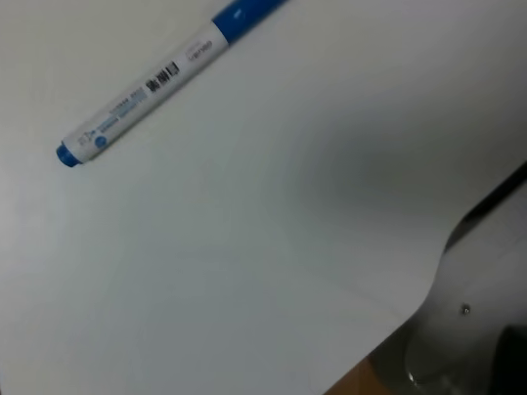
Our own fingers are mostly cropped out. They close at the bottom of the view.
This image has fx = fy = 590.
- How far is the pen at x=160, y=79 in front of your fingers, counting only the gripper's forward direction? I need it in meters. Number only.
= 0.205
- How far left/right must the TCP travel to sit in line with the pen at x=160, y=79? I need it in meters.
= 0.032 left
